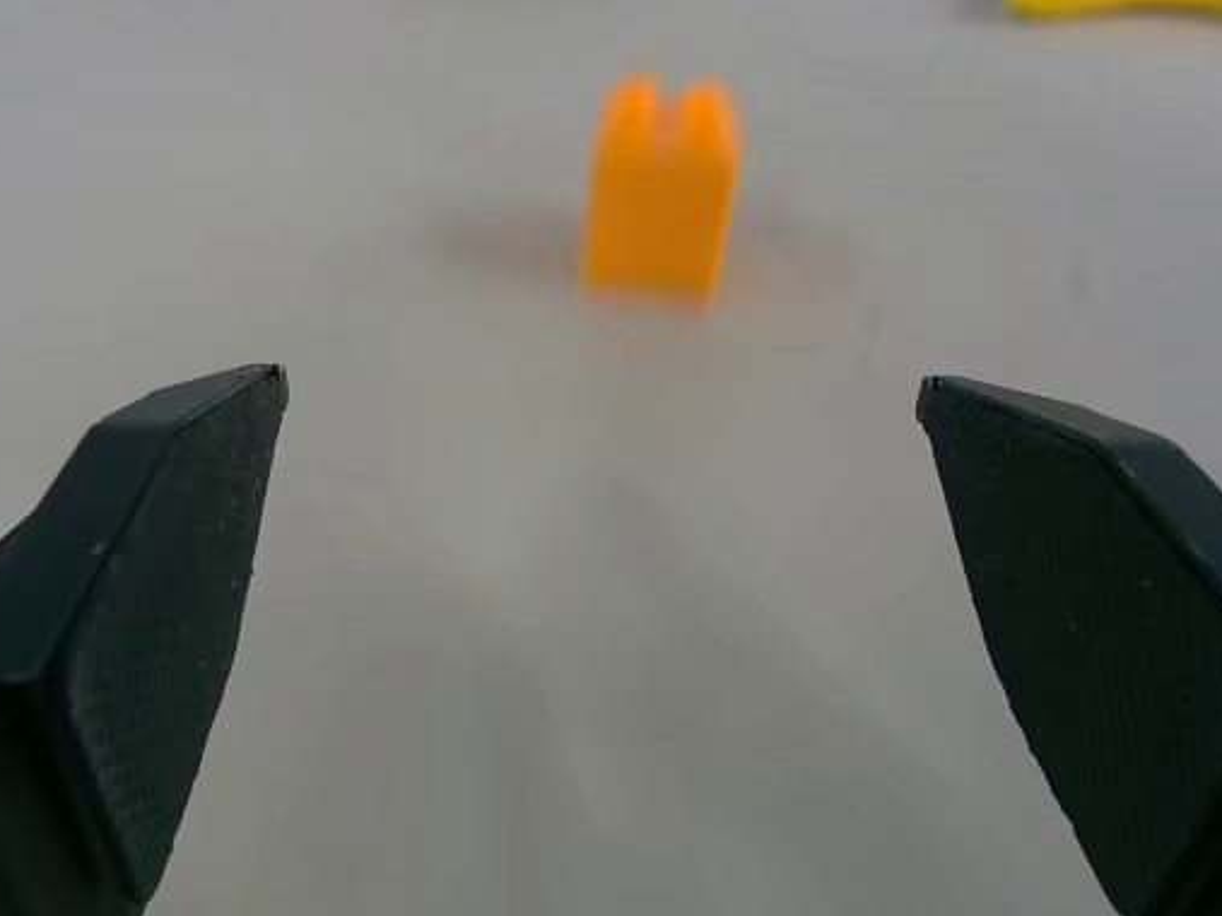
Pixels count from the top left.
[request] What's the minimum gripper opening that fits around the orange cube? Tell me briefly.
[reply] About 0.034 m, judging by the image.
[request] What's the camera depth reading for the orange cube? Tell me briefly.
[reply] Roughly 0.222 m.
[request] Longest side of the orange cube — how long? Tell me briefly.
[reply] Best guess, 0.051 m.
